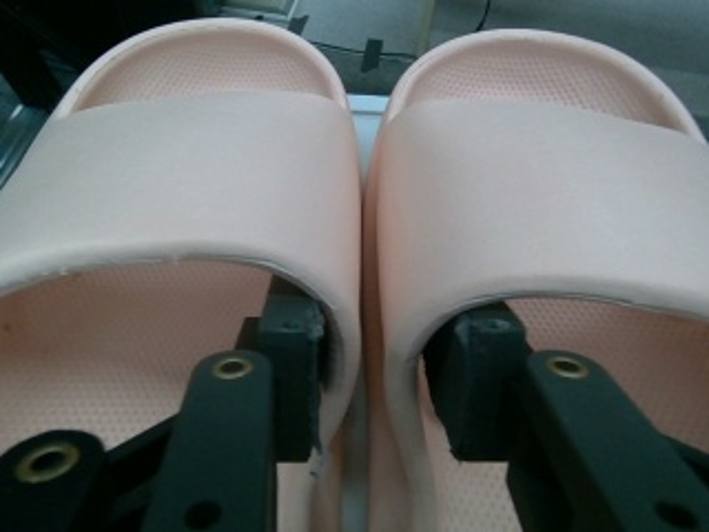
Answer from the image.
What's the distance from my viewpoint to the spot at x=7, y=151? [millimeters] Roughly 1196 millimeters
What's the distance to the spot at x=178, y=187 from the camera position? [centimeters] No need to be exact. Roughly 9 centimeters
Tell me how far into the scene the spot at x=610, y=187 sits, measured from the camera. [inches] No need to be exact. Roughly 4 inches
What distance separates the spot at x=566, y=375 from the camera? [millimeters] Roughly 68 millimeters
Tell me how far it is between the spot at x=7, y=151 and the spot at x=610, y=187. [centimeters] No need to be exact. Roughly 148 centimeters
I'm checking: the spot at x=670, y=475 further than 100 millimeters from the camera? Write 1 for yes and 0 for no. 0
